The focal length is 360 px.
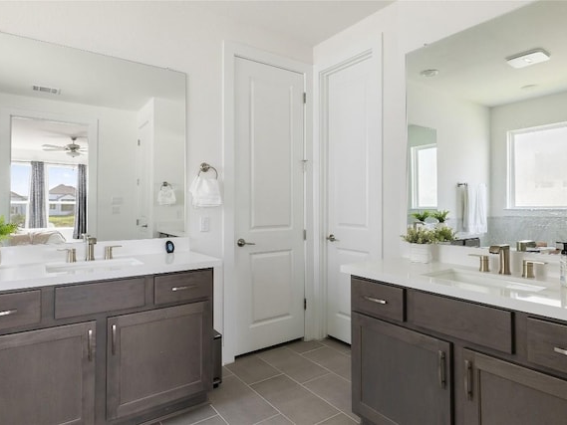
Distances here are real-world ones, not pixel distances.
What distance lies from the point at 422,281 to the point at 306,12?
2102 millimetres

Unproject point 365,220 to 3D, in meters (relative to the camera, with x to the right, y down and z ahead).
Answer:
(0.65, 0.06, 2.83)

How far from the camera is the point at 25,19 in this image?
2.04 metres

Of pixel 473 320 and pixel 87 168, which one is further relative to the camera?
pixel 87 168

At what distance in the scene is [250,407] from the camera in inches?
84.1

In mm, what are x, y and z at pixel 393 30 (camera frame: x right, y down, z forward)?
(766, -1275, 2499)

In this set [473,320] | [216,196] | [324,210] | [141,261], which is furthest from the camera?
[324,210]

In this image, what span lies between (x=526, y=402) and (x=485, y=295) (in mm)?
383

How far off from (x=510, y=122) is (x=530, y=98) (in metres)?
0.14

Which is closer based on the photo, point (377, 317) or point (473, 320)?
point (473, 320)

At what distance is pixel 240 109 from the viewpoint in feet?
9.25

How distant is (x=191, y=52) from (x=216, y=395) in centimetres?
234

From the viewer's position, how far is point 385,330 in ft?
5.72

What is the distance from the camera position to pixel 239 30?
9.12ft

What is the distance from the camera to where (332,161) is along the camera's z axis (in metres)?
3.10

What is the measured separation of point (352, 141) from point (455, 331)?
1798 mm

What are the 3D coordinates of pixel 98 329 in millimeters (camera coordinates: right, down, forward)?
(-896, 568, 1745)

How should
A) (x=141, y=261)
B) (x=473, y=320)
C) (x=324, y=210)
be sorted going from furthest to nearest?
1. (x=324, y=210)
2. (x=141, y=261)
3. (x=473, y=320)

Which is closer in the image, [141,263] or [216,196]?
[141,263]

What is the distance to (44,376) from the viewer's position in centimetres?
162

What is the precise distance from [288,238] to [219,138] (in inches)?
39.6

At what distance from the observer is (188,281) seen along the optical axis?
79.2 inches

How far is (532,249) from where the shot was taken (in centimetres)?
180
